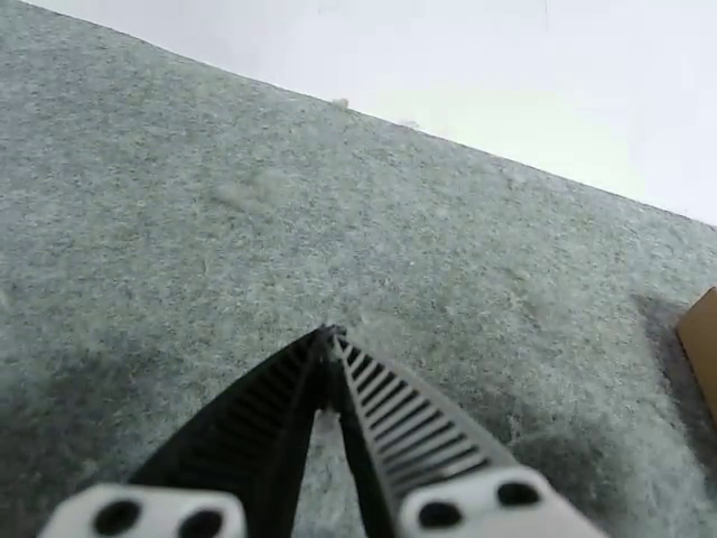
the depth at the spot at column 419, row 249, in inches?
12.7 in
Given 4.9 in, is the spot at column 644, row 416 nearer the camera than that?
no
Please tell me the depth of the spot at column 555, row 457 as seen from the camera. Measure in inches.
9.3 in
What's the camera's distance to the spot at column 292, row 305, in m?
0.259 m
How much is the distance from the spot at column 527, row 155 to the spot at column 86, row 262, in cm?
36.0 cm
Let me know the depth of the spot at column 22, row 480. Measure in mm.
169 mm
